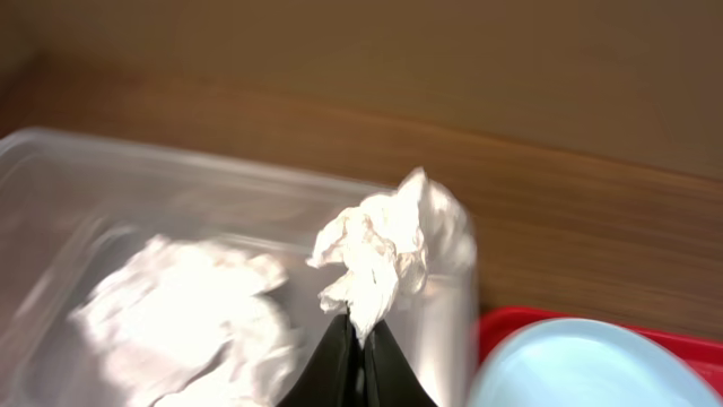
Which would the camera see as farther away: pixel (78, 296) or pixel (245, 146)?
pixel (245, 146)
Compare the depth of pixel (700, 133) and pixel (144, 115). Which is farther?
pixel (144, 115)
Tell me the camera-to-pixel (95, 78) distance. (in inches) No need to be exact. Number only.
17
